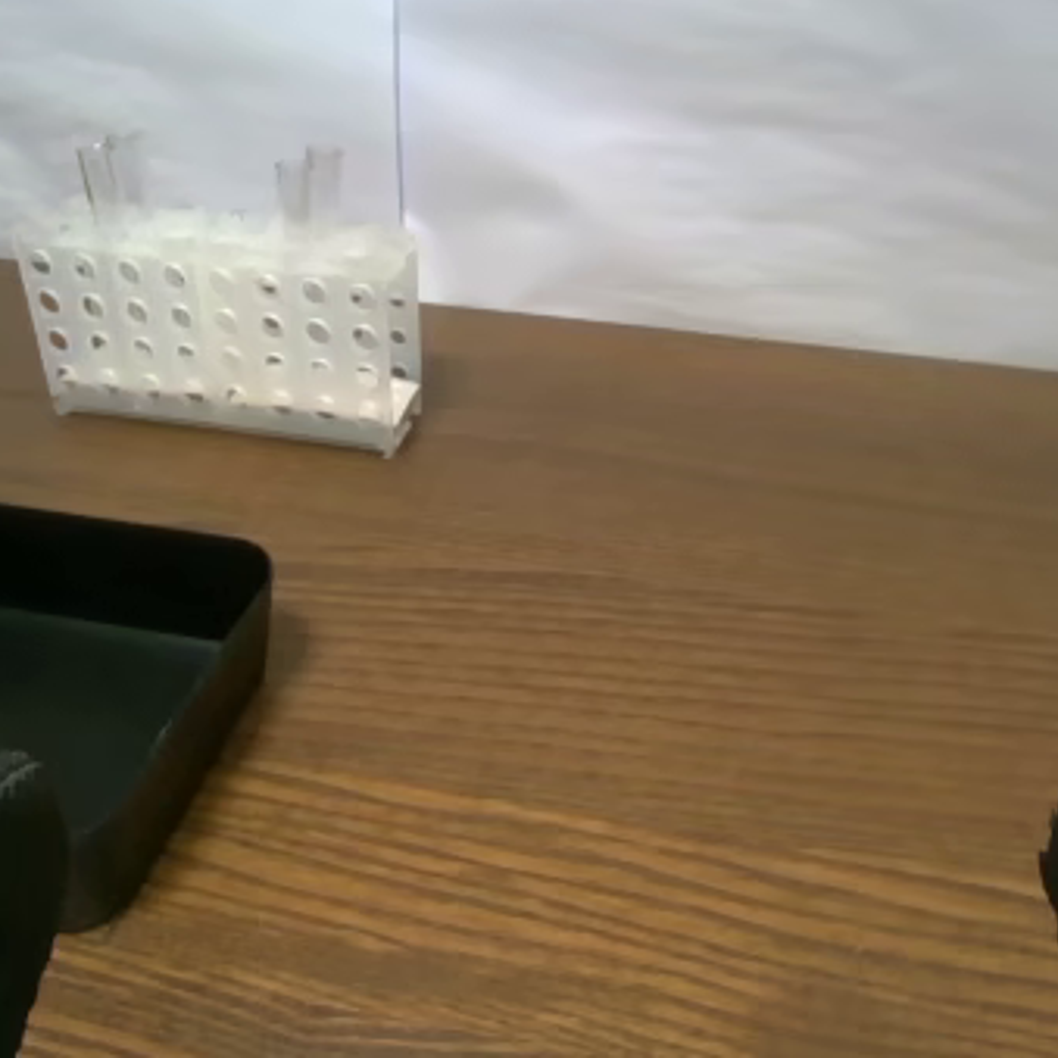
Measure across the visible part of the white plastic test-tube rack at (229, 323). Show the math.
True span ≈ 18.6 cm
Edge pixels: (26, 283), (416, 305)
Span in pixels = sqrt((416 - 26)^2 + (305 - 283)^2) = 391 px
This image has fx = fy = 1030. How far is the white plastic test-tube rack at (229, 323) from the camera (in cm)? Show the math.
Distance = focal length * true span / span in pixels = 1030 * 18.6 / 391 = 49.0 cm
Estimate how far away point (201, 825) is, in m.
0.308
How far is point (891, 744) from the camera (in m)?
0.350
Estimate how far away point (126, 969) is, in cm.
26.7
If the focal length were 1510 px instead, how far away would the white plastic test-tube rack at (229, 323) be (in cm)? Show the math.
Distance = focal length * true span / span in pixels = 1510 * 18.6 / 391 = 71.8 cm
